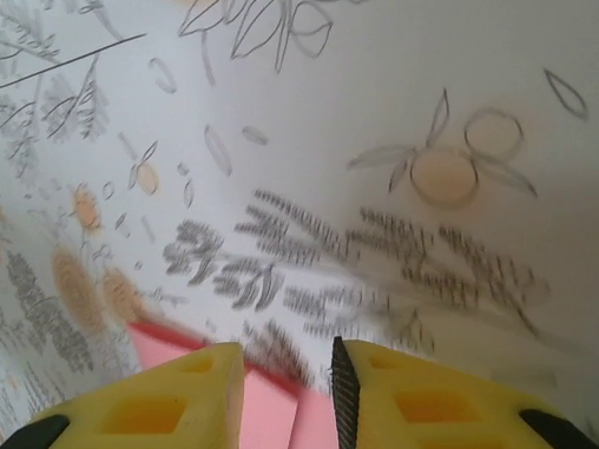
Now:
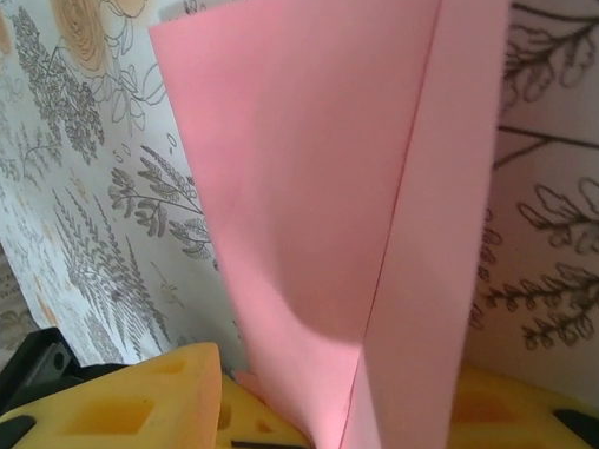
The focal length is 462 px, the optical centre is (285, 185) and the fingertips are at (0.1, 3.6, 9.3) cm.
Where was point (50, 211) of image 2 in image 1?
[19, 371]
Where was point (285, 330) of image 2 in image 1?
out of view
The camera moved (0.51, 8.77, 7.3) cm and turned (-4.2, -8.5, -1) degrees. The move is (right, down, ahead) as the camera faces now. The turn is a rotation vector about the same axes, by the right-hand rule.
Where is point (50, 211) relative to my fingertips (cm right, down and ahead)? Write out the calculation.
Match in image 1: (19, 371)
Lens distortion: small
Without the rotation = (19, 371) rotated by (4.2, 8.5, 1) degrees = (106, 318)
Disparity in y = 318 - 211 = 107 px
Pixels from centre = 318 - 185 = 133 px
Depth = (focal length * move down - pixels from centre * move ahead) / disparity = (462 * 8.77 - 133 * 7.3) / 107 = (4051.74 - 970.9) / 107 = 3080.84 / 107 = 28.8 cm
Right of the camera: about -14.8 cm
Down from the camera: about 1.6 cm
From the fingertips = (right, down, depth) - fingertips = (-14.8, 1.6, 28.8) - (0.1, 3.6, 9.3) = (-14.9, -2.0, 19.5) cm
Would closing now pinch that exact spot? no
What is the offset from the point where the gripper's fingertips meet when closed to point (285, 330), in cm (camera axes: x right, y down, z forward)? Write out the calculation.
Match in image 1: out of view, so can't triangulate
Depth: about 10.9 cm
Right of the camera = (x - centre x) * depth / focal length = (285 - 285) * 10.9 / 462 = 0.0 cm
Down from the camera = (y - centre y) * depth / focal length = (330 - 185) * 10.9 / 462 = 3.4 cm
From the fingertips = (right, down, depth) - fingertips = (0.0, 3.4, 10.9) - (0.1, 3.6, 9.3) = (-0.1, -0.2, 1.6) cm
Would closing now pinch that exact spot? maybe
